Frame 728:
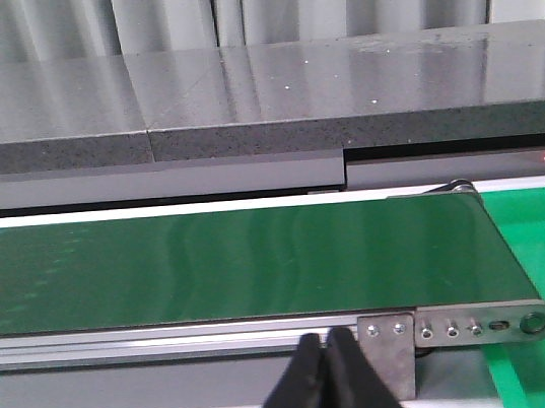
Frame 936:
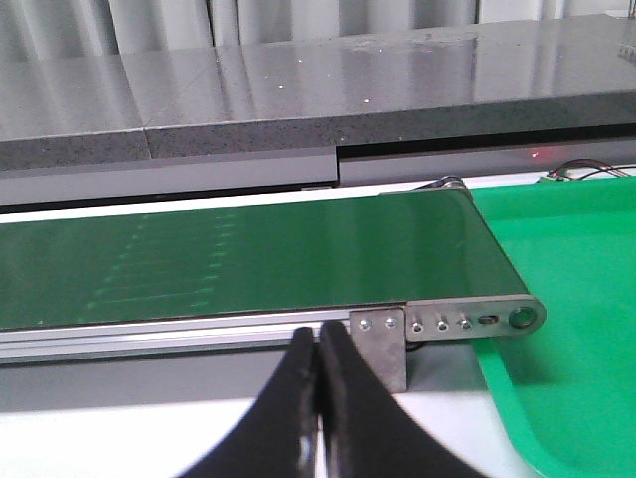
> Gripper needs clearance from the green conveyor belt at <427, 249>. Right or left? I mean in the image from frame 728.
left
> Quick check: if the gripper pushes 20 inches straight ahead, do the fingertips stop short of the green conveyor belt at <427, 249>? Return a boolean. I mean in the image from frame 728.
false
